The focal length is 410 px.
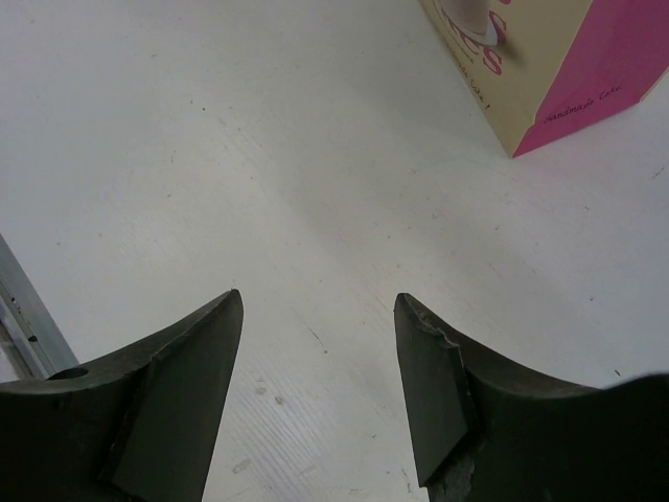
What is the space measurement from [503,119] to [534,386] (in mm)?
282

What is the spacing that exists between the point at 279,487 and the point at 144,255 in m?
0.205

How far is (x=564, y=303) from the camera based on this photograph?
290 mm

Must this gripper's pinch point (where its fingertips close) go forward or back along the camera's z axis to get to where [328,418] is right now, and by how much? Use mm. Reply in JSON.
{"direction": "forward", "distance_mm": 138}

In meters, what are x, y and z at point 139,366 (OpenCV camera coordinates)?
(-0.038, 0.021, 0.079)

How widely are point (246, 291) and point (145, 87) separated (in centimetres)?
21.7

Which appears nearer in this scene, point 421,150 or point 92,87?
point 421,150

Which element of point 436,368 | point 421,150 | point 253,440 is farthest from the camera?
point 421,150

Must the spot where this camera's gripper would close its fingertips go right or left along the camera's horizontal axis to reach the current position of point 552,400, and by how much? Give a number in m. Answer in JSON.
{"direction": "right", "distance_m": 0.030}

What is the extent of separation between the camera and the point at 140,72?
0.377m

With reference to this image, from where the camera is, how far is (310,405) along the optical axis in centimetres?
29.1

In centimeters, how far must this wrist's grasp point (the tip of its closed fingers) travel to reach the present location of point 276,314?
16.6

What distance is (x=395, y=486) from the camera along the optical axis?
27.3cm

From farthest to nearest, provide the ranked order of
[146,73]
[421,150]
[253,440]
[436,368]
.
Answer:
[146,73]
[421,150]
[253,440]
[436,368]

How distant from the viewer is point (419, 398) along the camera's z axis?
4.34 inches

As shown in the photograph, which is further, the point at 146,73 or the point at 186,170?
the point at 146,73

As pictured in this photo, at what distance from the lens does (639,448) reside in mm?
36

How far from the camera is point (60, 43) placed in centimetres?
39.5

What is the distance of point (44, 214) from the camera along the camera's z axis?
350 mm

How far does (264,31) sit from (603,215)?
326 millimetres

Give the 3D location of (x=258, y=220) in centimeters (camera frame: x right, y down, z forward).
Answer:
(-6.1, -3.0, 32.9)

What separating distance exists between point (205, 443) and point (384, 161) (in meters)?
0.265

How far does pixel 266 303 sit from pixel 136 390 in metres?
0.240

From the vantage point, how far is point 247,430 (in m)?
0.291

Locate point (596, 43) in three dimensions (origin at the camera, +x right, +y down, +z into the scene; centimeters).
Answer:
(13.9, -11.3, 21.4)

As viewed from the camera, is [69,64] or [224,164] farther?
[69,64]

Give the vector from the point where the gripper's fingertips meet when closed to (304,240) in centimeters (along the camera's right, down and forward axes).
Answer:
(-1.7, -3.0, 17.2)
